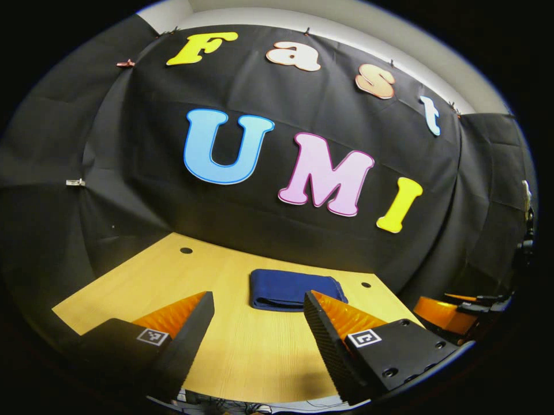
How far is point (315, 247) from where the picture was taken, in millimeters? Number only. 795
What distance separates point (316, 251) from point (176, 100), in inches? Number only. 37.3
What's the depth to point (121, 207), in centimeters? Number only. 63.0
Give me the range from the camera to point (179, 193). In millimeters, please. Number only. 686
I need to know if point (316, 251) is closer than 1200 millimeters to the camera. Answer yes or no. yes
